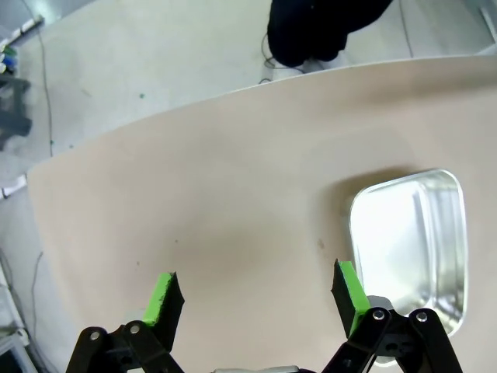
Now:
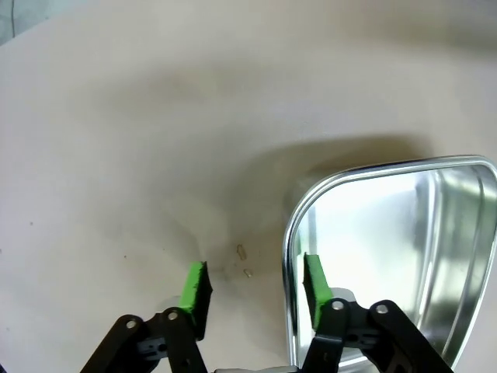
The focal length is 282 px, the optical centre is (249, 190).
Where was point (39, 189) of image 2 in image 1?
[187, 218]
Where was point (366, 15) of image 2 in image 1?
[371, 102]
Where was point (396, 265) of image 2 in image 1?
[410, 244]
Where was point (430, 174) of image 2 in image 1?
[419, 186]
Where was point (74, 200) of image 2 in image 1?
[215, 223]
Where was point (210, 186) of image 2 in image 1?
[301, 207]
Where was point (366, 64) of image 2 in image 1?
[374, 131]
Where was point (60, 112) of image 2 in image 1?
[204, 169]
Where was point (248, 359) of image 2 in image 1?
[327, 323]
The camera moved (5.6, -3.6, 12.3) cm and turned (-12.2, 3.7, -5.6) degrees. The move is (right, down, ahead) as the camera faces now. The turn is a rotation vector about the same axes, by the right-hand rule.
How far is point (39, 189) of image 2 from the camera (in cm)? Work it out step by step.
Same point in image 1: (187, 218)
Lens distortion: too large to triangulate
Depth by eye ≈ 14.6 cm
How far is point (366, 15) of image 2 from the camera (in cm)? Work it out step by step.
Same point in image 1: (371, 102)
Lens distortion: too large to triangulate
Depth by eye ≈ 13.3 cm
